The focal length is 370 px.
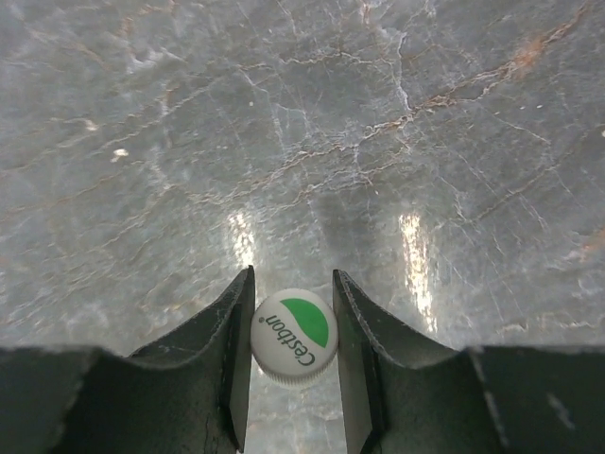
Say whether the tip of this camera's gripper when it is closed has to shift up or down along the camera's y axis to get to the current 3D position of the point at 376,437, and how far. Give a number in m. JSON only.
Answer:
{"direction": "down", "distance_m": 0.020}

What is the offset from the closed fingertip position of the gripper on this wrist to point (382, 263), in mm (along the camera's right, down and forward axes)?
(48, -1, 59)

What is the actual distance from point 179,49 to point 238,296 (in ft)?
0.545

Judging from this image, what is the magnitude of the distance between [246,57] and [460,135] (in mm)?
124

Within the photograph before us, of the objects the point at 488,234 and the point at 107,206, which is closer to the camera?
the point at 488,234

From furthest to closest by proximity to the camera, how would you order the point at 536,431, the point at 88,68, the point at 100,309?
the point at 100,309, the point at 88,68, the point at 536,431

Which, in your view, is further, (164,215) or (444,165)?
(164,215)

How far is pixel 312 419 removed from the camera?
8.94 inches

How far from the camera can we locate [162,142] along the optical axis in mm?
220

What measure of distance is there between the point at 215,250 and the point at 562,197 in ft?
0.630

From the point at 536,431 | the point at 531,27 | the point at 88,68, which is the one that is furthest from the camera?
the point at 88,68

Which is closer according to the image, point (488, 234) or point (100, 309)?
point (488, 234)

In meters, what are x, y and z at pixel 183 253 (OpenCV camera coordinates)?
(-0.072, 0.016, 0.227)

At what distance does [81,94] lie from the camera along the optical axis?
22.5 centimetres

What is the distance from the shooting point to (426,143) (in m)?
0.195

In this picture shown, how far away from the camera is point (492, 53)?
18.5 centimetres

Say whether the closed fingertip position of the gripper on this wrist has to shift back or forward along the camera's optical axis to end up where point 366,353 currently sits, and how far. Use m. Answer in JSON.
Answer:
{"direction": "back", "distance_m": 0.070}

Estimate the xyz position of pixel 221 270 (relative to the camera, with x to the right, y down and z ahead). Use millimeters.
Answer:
(-48, 26, 225)

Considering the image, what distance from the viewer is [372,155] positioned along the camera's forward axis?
0.201 metres

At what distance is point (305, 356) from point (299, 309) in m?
0.016

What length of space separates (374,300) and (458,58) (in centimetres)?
13.6

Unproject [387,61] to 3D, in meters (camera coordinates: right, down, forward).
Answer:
(0.045, -0.087, 0.194)

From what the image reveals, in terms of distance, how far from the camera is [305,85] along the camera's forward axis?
0.202 meters

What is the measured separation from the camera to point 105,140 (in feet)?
0.743

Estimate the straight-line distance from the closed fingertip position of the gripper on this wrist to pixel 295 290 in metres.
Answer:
0.015

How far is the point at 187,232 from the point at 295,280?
72mm

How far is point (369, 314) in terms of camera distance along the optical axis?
98mm
